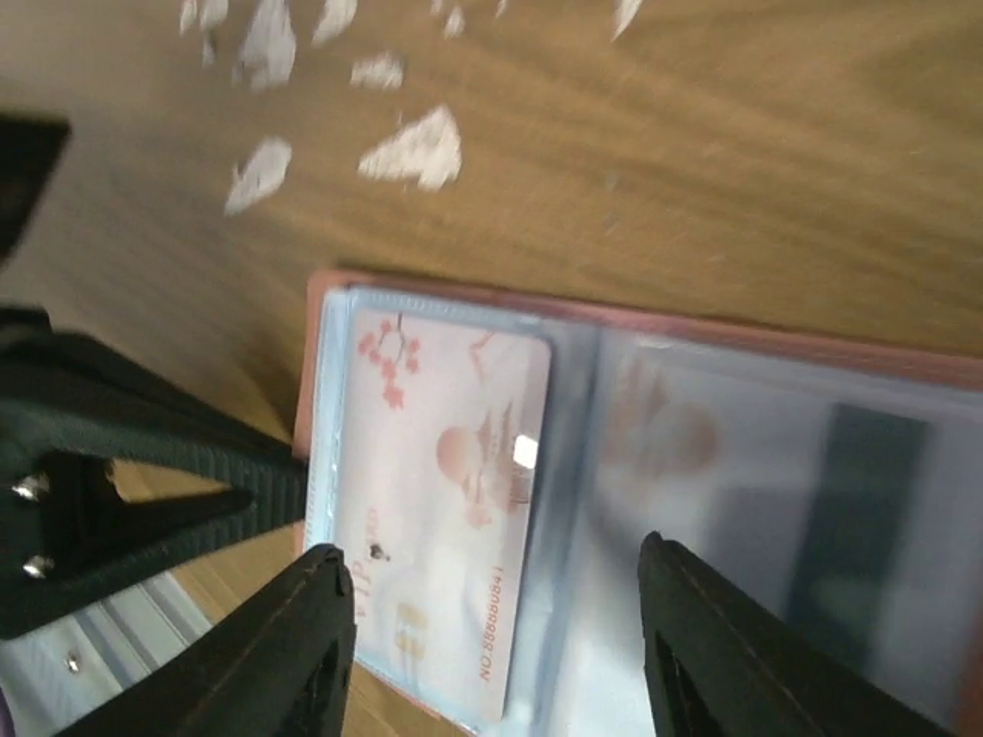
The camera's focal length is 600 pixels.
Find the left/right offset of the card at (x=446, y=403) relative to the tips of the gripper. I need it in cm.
Something like 1.1 centimeters left.
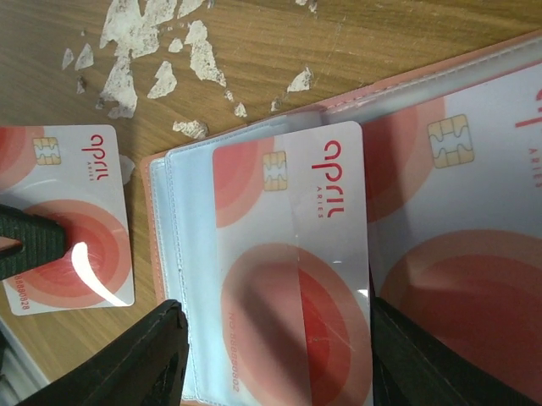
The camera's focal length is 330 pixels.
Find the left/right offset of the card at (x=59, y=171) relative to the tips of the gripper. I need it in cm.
Something like 8.8 centimeters left.
